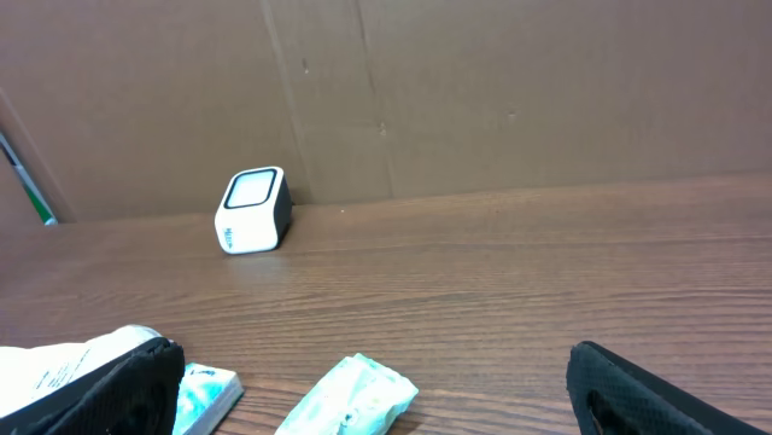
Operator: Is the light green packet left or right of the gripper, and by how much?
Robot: Left 0.021 m
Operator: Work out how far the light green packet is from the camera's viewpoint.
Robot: 0.265 m
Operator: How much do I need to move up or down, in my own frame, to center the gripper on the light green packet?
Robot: Down 0.156 m
